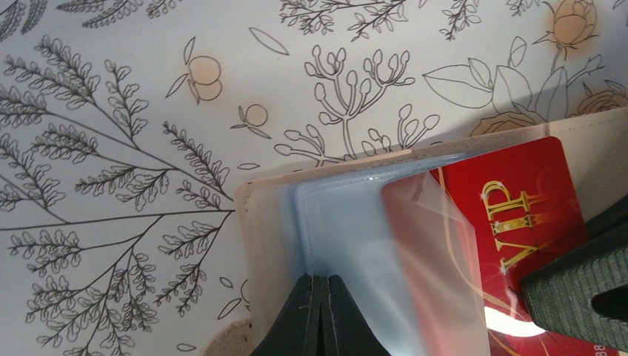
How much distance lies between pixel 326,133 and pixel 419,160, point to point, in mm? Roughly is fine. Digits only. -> 31
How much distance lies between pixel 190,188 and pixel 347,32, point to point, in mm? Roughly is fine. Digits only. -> 69
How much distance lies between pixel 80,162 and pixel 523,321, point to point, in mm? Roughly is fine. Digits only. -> 142
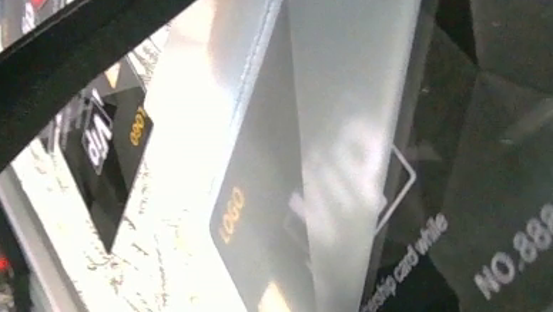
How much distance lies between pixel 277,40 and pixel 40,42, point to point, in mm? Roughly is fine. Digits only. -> 39
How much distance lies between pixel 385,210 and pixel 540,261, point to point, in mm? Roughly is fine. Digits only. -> 22
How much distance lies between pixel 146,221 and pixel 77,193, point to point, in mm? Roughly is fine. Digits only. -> 64
